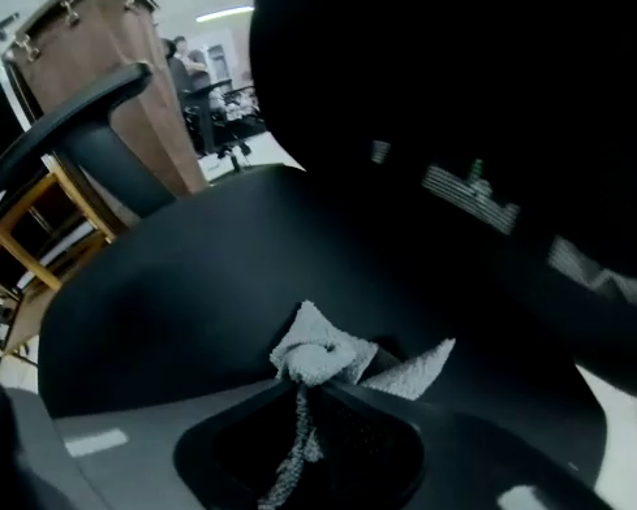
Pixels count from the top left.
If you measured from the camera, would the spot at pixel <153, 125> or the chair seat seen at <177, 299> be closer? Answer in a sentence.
The chair seat seen at <177, 299> is nearer.
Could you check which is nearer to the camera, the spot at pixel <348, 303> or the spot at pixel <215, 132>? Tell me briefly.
the spot at pixel <348, 303>
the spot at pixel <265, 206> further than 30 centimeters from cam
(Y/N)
N
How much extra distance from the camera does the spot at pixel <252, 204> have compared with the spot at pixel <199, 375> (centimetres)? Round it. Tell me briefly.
Just about 11 centimeters.
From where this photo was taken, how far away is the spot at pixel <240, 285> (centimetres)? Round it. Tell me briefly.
Roughly 14 centimeters.
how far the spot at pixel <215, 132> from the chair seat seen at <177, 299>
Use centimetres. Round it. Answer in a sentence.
My estimate is 108 centimeters.
